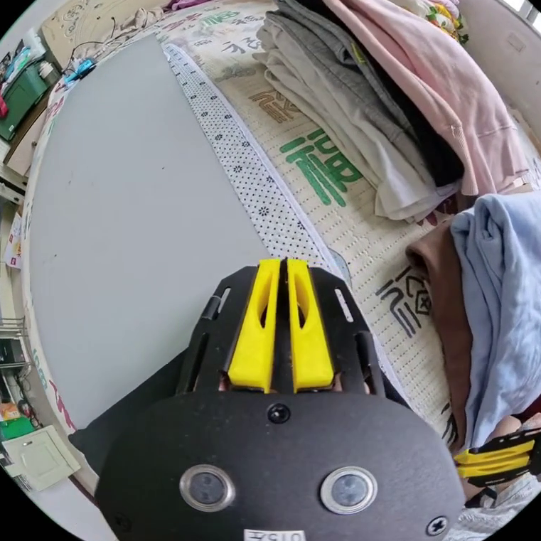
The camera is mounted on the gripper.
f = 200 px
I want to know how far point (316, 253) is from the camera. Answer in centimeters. 20.0
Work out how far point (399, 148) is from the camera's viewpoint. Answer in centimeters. 16.6
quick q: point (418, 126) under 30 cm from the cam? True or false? True
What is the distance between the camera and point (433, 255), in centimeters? 15.6
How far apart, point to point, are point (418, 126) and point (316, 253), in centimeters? 18.7
